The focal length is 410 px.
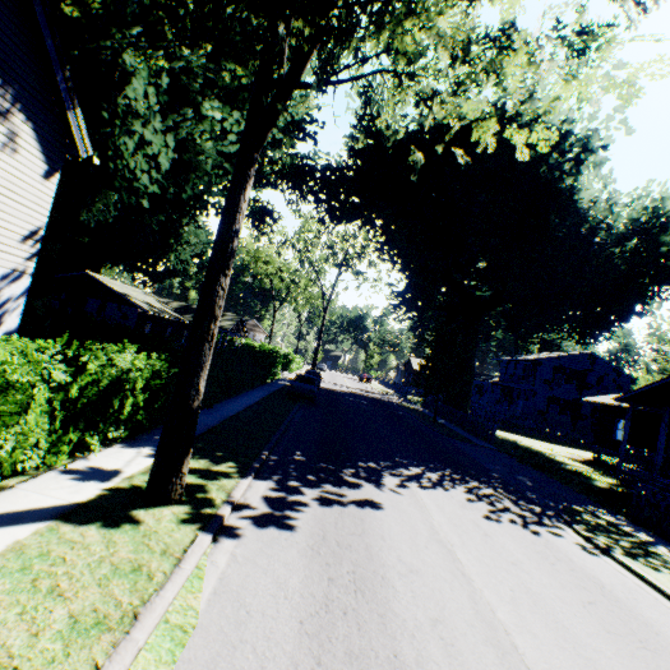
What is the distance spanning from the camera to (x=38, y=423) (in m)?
6.55

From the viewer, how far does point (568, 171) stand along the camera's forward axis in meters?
30.8

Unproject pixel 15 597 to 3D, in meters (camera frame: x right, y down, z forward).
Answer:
(-3.23, 2.65, 4.03)

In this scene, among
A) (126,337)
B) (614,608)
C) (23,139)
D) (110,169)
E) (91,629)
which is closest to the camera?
(91,629)

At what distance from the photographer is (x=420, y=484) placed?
41.6 feet

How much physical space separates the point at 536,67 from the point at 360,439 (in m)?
14.5

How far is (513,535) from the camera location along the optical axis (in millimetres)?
10019

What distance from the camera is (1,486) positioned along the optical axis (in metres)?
6.14

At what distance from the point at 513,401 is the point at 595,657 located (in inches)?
1920

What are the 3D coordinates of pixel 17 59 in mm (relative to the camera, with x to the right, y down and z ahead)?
(-6608, -5719, 8170)

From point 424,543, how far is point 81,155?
12091 mm

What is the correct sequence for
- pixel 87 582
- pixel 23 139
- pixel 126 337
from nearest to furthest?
pixel 87 582 < pixel 23 139 < pixel 126 337

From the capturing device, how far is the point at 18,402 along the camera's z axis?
609cm

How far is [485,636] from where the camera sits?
18.3 feet

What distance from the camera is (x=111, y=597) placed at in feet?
14.3

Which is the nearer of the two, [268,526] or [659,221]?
[268,526]

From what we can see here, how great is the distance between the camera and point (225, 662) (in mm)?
4047

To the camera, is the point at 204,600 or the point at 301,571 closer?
the point at 204,600

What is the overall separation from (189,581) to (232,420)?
10.1 meters

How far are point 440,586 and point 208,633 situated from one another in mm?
3873

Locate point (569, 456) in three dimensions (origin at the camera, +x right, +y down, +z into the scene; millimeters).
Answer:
(17396, 9023, 31174)

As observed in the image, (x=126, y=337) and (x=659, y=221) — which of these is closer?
(x=126, y=337)

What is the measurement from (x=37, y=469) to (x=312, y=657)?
18.9ft
